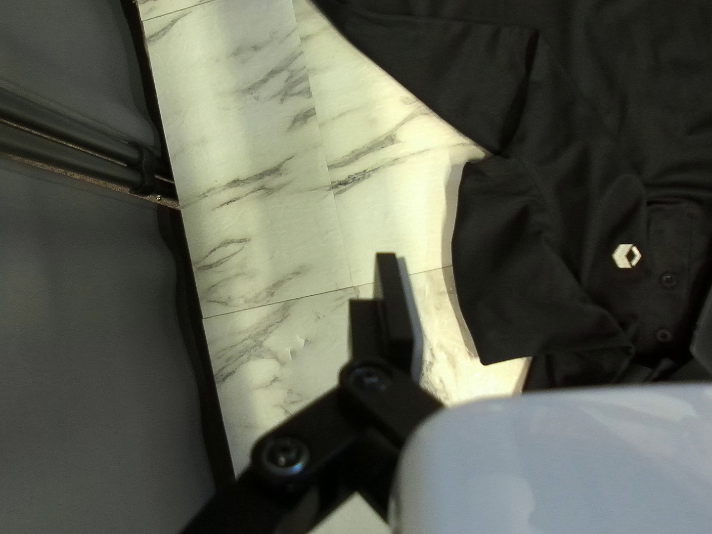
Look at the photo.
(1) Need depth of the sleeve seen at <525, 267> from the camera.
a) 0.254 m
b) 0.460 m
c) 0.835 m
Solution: b
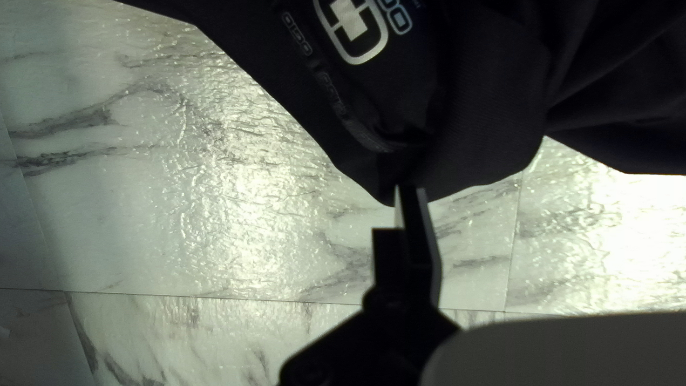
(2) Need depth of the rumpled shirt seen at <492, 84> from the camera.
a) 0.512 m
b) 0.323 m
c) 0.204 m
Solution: c
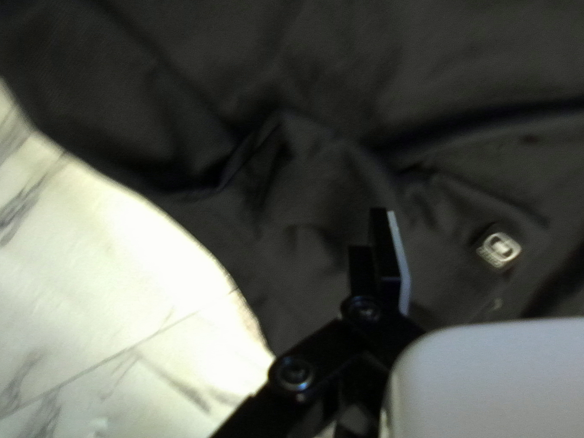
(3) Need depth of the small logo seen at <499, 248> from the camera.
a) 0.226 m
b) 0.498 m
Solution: a
